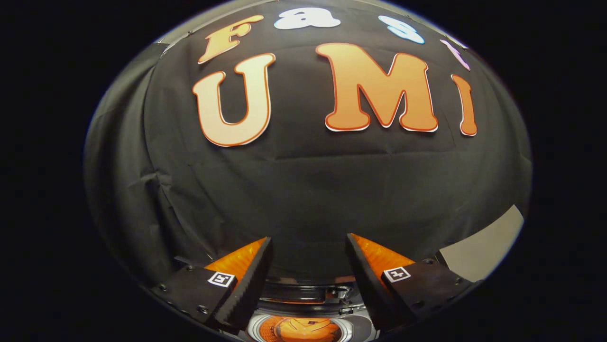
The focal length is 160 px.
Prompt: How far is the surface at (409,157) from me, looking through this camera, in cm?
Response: 41

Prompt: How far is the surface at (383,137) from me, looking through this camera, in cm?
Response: 39

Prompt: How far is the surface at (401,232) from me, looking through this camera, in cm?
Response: 53

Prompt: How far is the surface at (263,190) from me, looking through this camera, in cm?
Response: 51

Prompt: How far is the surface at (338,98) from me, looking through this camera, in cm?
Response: 36

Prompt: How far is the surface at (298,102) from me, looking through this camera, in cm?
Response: 37

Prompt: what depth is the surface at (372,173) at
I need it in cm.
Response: 44

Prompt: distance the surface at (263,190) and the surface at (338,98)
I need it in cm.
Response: 40

